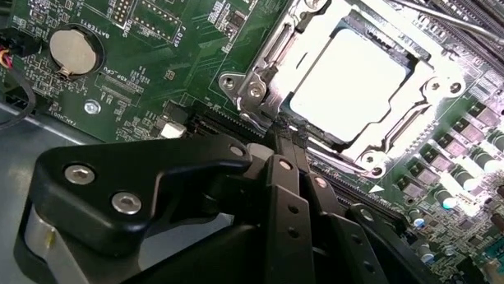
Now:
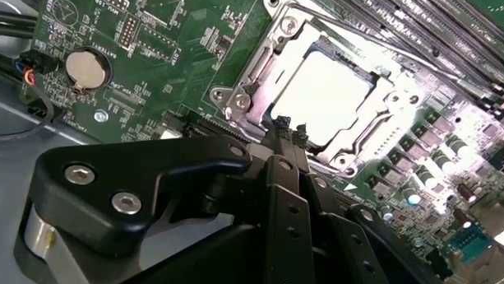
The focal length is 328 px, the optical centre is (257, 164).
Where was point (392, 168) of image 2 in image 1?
[426, 167]
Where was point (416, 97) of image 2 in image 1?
[458, 85]
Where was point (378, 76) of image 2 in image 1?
[417, 59]
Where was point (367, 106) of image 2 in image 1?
[401, 95]
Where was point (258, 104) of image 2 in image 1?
[275, 92]
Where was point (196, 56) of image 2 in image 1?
[203, 36]
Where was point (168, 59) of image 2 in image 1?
[170, 40]
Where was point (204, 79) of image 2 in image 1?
[212, 63]
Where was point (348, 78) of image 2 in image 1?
[380, 62]
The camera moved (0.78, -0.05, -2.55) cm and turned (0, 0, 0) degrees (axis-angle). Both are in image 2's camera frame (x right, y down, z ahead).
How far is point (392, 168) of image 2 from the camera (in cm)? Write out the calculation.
Match in image 1: (426, 167)
Lens distortion: small
Without the rotation = (426, 167) rotated by (0, 0, 0) degrees = (426, 167)
Disparity in x = 426 - 392 = 34 px
Pixels from centre = 426 - 257 = 169 px
Depth = (focal length * move right - pixels from centre * move ahead) / disparity = (328 * 0.78 - 169 * (-2.55)) / 34 = (255.84 - (-430.95)) / 34 = 686.79 / 34 = 20.2 cm
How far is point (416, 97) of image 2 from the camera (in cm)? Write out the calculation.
Match in image 1: (458, 85)
Lens distortion: small
Without the rotation = (458, 85) rotated by (0, 0, 0) degrees = (458, 85)
Disparity in x = 458 - 416 = 42 px
Pixels from centre = 458 - 257 = 201 px
Depth = (focal length * move right - pixels from centre * move ahead) / disparity = (328 * 0.78 - 201 * (-2.55)) / 42 = (255.84 - (-512.55)) / 42 = 768.39 / 42 = 18.3 cm
